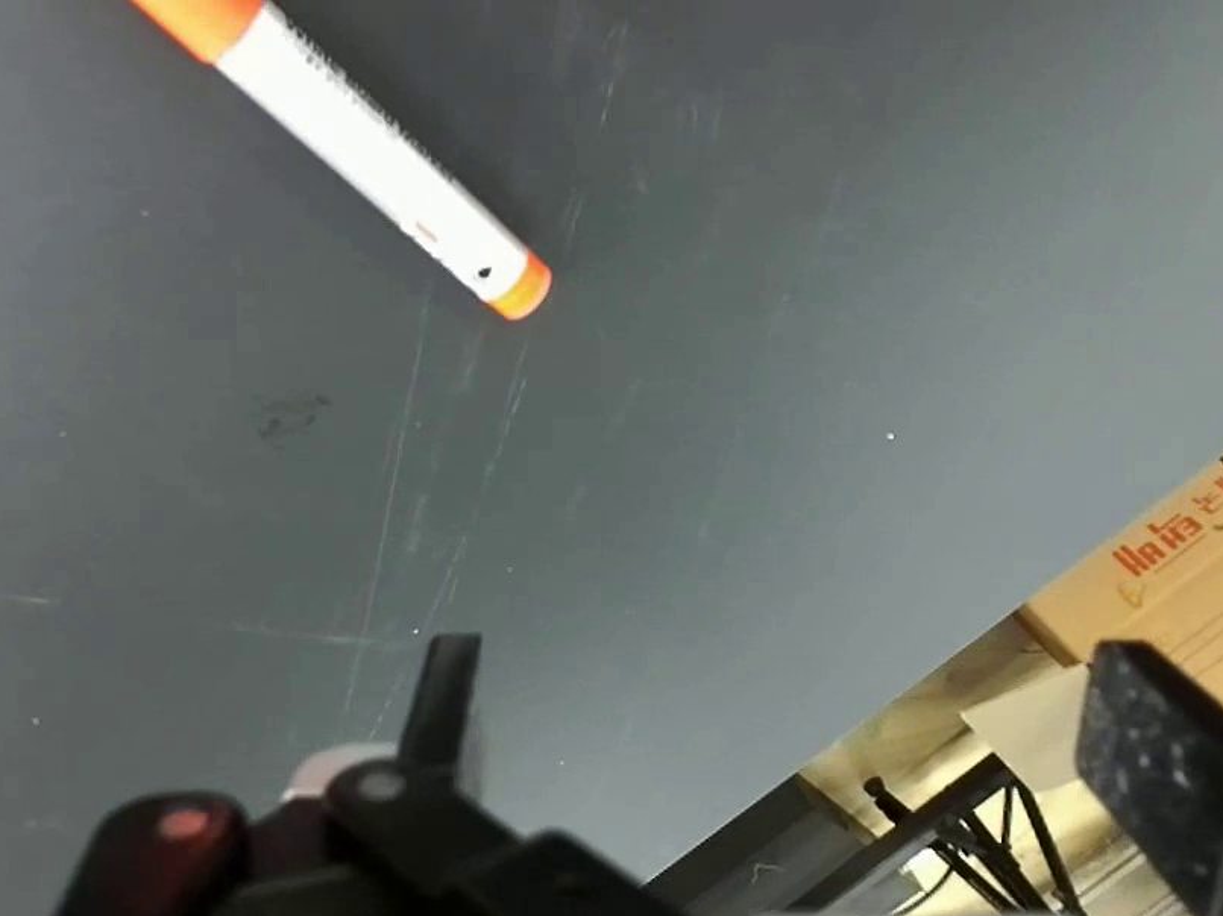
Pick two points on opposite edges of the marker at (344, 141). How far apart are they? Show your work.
Physical size ~ 1.7 cm
Edge pixels: (326, 163), (375, 105)
Size in pixels = sqrt((375 - 326)**2 + (163 - 105)**2) = 76 px
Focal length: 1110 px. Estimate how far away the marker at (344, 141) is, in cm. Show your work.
Depth = focal length * physical size / size in pixels = 1110 * 1.7 / 76 = 24.8 cm
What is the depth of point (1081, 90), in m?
0.32
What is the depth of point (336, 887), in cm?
11.2
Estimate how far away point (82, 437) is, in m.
0.28
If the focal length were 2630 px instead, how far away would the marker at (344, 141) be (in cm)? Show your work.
Depth = focal length * physical size / size in pixels = 2630 * 1.7 / 76 = 58.8 cm
